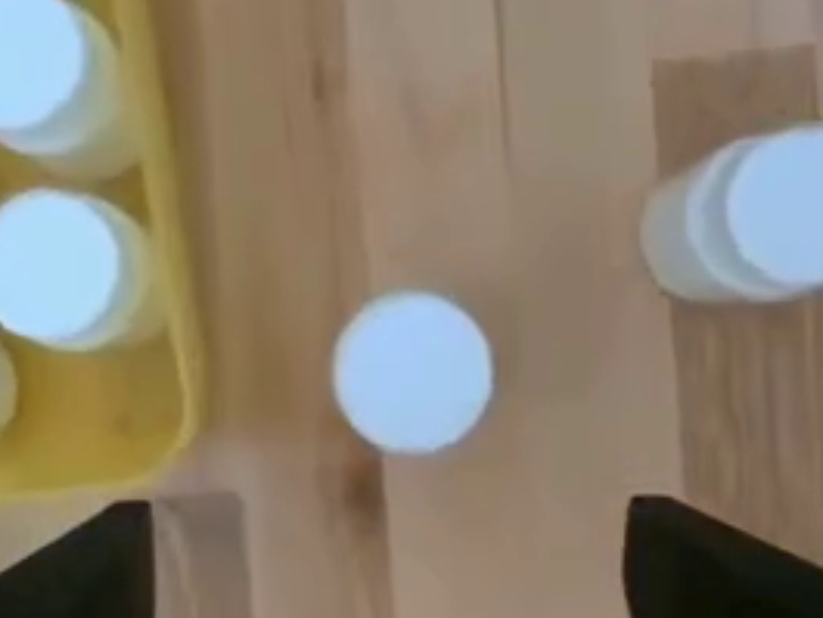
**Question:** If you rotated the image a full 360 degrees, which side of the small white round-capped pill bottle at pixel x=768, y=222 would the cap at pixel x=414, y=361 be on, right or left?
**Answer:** Left

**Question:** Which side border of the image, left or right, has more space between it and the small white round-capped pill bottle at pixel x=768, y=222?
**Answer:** Left

